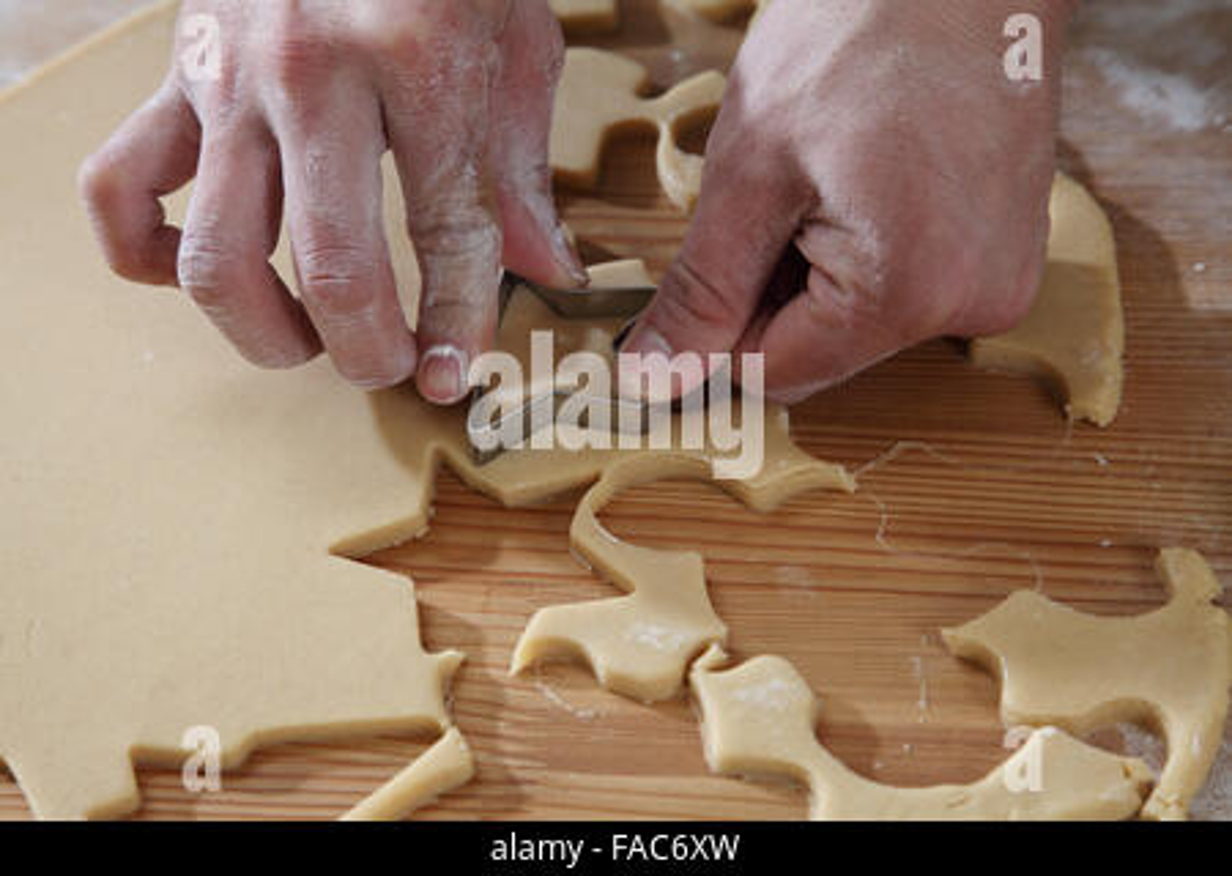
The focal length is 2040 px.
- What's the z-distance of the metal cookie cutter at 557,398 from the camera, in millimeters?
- 467mm
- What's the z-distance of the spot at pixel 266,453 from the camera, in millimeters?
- 466mm
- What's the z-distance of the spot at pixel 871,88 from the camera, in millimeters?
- 445mm
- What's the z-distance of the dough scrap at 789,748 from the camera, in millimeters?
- 423mm
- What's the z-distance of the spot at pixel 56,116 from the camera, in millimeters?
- 537mm
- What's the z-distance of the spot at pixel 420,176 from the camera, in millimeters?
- 438mm
